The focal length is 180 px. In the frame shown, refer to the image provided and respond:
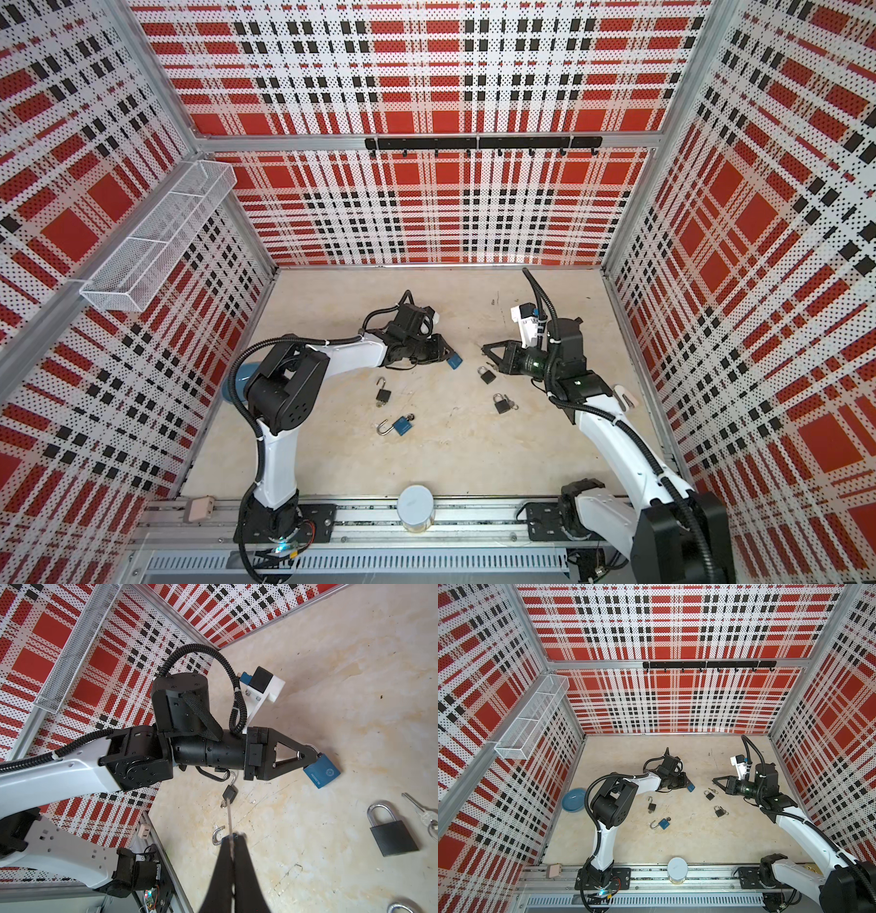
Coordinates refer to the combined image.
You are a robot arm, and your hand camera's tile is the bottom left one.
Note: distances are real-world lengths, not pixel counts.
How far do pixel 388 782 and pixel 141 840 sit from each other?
763 millimetres

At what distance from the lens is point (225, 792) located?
424 mm

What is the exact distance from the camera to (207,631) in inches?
30.37

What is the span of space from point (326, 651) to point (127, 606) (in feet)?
2.307

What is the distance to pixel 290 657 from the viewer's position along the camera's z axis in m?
0.425

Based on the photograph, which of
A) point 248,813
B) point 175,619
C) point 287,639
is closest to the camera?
point 248,813

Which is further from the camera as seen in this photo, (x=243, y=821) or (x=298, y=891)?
(x=243, y=821)

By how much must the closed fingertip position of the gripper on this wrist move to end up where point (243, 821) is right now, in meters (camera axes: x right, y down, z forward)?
(0.045, 0.088, 0.272)

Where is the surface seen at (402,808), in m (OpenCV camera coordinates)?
(0.207, 0.062, 0.194)

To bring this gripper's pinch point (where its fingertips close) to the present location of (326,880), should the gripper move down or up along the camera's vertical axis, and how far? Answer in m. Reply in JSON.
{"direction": "down", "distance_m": 0.108}

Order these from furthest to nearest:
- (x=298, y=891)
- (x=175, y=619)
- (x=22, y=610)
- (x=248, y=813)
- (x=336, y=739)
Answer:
(x=175, y=619)
(x=22, y=610)
(x=248, y=813)
(x=336, y=739)
(x=298, y=891)

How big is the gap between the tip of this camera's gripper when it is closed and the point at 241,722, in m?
0.174

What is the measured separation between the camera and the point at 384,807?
8.08 inches

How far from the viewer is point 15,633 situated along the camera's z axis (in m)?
0.553

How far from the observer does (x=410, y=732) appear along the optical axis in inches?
8.25

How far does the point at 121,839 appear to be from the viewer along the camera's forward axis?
30.85 inches

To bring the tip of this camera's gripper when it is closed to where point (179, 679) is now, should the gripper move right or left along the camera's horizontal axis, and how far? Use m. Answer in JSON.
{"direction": "left", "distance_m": 0.051}

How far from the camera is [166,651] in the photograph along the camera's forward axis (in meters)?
0.770

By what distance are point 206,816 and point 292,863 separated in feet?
0.792

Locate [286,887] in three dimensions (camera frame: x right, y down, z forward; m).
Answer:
(0.099, 0.187, 0.263)

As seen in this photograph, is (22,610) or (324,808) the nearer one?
(324,808)

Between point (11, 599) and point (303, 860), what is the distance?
920mm

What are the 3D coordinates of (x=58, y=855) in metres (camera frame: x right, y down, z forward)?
(-0.277, 0.172, 0.340)

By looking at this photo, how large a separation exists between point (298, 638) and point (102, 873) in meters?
0.651

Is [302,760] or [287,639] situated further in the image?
[287,639]

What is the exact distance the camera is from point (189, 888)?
0.421 m

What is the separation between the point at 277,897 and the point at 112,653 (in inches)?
31.89
